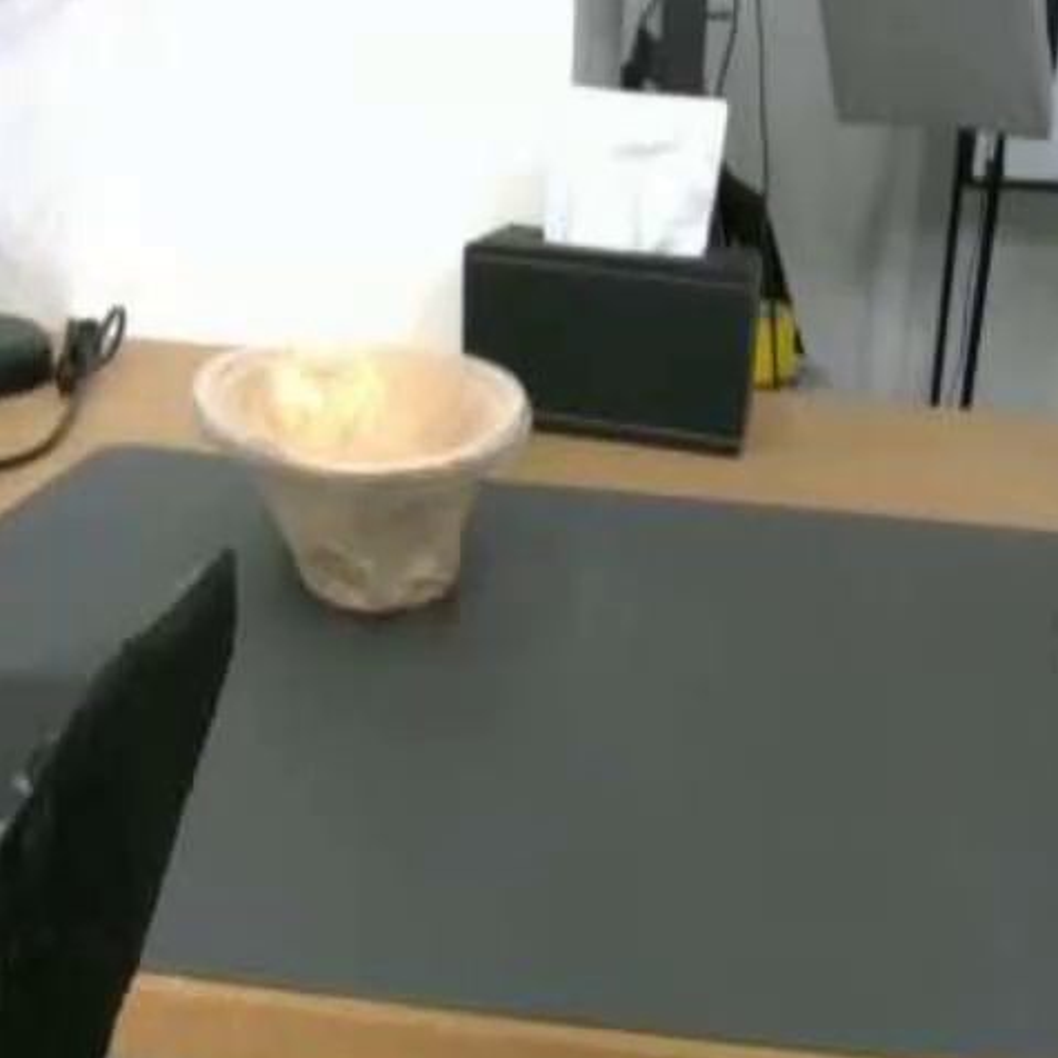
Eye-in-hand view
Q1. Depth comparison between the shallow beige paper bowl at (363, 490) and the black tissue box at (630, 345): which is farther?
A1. The black tissue box

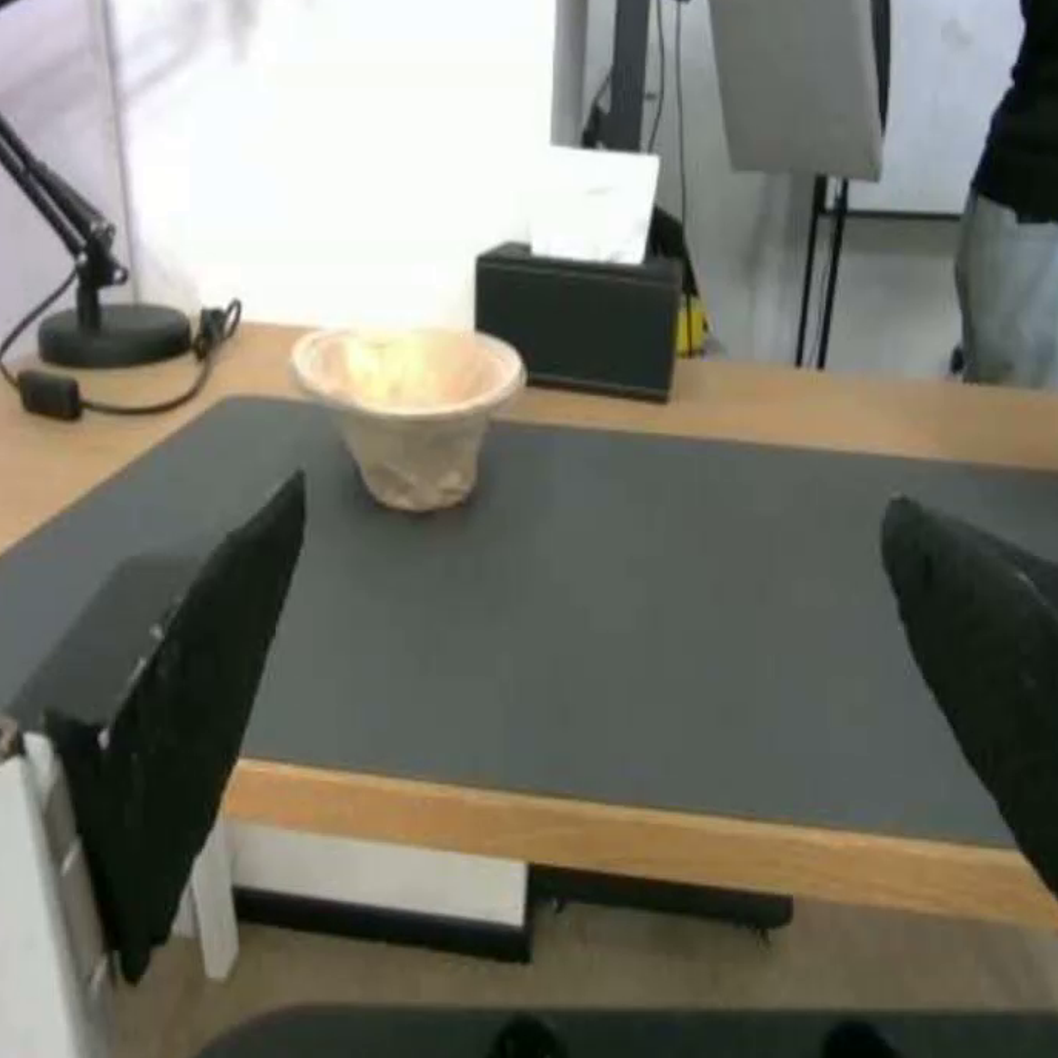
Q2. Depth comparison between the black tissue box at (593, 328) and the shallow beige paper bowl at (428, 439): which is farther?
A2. The black tissue box

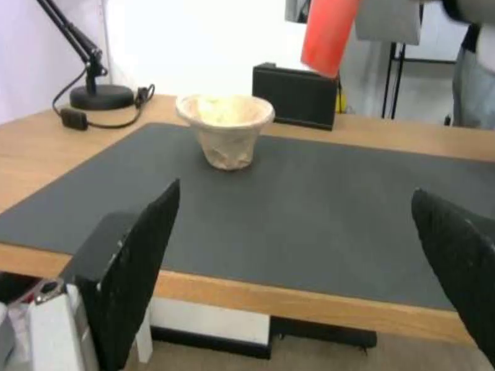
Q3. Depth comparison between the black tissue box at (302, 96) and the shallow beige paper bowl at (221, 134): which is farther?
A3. The black tissue box

